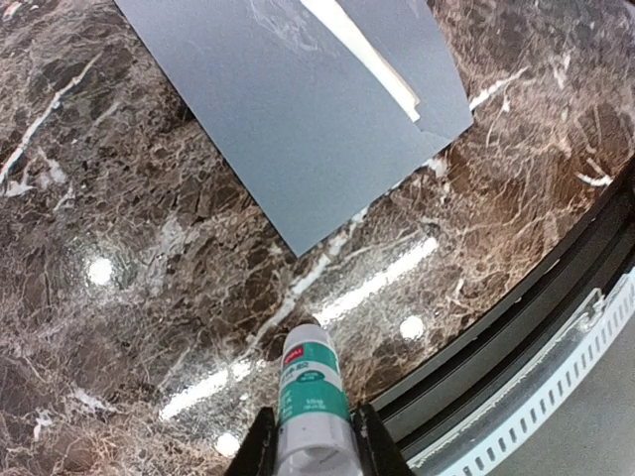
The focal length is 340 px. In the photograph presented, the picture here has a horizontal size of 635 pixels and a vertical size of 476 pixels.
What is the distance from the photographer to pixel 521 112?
0.617ft

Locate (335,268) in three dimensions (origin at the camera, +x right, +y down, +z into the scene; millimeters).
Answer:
(13, 14, 168)

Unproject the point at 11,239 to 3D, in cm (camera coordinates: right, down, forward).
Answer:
(-16.4, 0.0, 13.8)

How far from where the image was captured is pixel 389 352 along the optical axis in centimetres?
17.4

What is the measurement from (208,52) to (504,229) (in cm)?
19.6

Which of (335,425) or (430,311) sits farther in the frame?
(430,311)

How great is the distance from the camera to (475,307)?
0.18 meters

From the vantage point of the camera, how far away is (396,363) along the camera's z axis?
0.575ft

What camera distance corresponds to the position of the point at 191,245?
0.513 feet

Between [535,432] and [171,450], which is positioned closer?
[171,450]

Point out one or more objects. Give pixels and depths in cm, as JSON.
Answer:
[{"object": "glue stick", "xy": [314, 392], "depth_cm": 9.4}, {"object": "envelope", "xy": [298, 109], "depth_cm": 15.9}]

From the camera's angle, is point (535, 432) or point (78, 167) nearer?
point (78, 167)

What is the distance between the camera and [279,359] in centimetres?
16.4

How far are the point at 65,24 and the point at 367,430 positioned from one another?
24.5 centimetres

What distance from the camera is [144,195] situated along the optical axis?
0.15 m

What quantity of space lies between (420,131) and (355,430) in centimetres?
14.9

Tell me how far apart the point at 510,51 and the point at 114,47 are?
0.25 meters

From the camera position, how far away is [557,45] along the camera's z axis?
19.7cm
